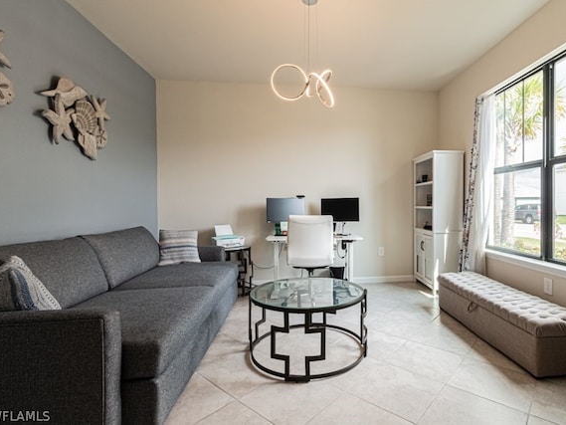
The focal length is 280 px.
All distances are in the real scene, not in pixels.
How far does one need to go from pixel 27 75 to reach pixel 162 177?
6.35ft

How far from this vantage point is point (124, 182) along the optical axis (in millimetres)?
3155

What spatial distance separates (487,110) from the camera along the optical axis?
9.99 feet

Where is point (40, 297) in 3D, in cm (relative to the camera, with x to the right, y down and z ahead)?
(-116, 41, 142)

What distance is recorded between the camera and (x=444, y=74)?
3.55m

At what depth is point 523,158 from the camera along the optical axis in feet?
8.80

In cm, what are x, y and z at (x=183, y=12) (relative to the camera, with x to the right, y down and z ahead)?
(-86, -173, 250)

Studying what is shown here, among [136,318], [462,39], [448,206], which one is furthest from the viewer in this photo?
[448,206]

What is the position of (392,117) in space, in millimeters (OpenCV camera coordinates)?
(1605, -1380, 4054)

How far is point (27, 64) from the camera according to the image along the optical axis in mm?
2005

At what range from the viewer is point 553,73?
234cm

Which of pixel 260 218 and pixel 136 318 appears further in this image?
pixel 260 218

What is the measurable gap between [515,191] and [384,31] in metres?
2.10

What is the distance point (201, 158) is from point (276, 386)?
299cm

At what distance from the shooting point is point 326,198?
392 centimetres

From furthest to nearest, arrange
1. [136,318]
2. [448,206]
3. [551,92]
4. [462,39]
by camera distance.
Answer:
[448,206]
[462,39]
[551,92]
[136,318]

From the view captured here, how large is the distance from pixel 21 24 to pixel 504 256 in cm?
441

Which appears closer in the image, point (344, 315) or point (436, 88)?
point (344, 315)

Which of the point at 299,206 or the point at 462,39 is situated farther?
the point at 299,206

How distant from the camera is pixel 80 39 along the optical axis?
253 cm

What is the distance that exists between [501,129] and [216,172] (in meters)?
3.47

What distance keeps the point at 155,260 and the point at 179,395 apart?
1.58m

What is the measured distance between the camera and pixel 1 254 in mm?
1595
